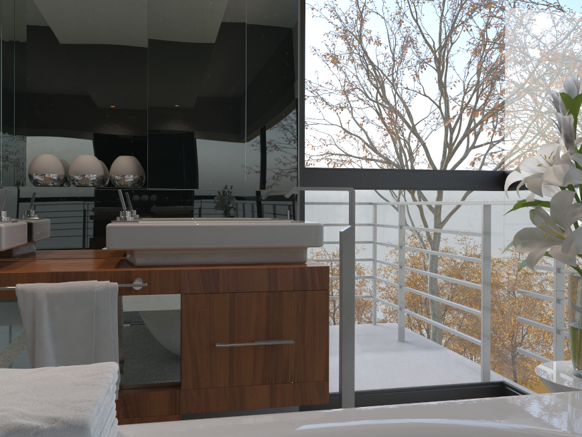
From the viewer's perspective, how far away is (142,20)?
8.47ft

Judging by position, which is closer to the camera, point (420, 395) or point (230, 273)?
point (230, 273)

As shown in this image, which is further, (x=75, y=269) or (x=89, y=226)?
(x=89, y=226)

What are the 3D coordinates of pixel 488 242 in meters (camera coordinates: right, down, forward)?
(2.53, 0.30, 7.59)

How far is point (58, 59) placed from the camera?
2510 millimetres

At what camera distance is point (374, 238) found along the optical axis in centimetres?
849

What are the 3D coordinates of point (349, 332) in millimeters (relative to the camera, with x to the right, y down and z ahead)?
(224, 436, 2290)

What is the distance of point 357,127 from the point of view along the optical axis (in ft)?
16.9

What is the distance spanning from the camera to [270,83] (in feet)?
8.16

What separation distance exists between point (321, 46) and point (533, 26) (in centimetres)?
178

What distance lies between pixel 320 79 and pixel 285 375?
341 cm

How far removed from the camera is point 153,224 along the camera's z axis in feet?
6.58

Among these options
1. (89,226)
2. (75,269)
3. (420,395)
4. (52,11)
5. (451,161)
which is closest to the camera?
(75,269)

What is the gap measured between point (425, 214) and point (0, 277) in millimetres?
3845

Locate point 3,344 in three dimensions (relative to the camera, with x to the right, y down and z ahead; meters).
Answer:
(-0.92, 0.40, 1.90)

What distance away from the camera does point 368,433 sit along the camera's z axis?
3.62 feet

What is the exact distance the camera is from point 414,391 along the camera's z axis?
268cm

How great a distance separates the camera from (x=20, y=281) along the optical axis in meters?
1.86

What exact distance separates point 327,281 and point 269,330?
26 cm

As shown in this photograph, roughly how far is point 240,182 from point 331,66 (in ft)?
9.62

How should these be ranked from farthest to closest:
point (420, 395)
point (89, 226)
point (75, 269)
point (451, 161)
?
point (451, 161) > point (420, 395) > point (89, 226) > point (75, 269)

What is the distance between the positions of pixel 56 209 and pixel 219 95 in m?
0.78

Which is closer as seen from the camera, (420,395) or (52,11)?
(52,11)
